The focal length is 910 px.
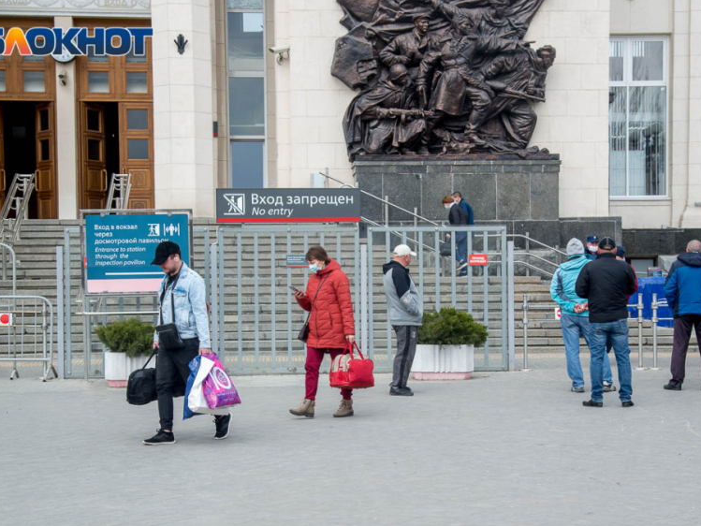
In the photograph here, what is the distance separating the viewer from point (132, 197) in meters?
25.2

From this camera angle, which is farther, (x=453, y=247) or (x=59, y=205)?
(x=59, y=205)

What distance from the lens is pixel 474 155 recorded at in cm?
2147

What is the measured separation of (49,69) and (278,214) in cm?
1404

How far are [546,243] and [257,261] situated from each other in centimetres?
1017

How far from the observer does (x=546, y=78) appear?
22.6 m

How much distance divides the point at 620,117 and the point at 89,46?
14.6 m

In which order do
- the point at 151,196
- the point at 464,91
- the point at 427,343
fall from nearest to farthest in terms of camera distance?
the point at 427,343 < the point at 464,91 < the point at 151,196

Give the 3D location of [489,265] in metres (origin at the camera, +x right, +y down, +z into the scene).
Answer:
(2.43, 0.04, 15.91)

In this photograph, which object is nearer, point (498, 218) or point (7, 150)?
point (498, 218)

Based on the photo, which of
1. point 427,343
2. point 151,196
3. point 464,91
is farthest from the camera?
point 151,196

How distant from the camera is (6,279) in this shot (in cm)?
1715

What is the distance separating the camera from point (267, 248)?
14.2 meters

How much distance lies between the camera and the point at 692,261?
36.9ft

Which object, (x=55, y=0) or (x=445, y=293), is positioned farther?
(x=55, y=0)

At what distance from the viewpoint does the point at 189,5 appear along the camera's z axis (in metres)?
22.6

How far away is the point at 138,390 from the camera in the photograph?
27.1ft

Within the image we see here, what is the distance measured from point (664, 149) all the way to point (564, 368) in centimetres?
1346

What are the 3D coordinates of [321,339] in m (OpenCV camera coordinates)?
(-0.30, 0.79, 9.41)

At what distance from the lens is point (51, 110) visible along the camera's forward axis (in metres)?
25.2

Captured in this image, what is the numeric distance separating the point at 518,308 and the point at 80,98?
14480 mm

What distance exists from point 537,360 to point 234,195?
18.2ft

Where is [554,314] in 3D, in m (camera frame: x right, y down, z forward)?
(3.75, 0.96, 16.78)
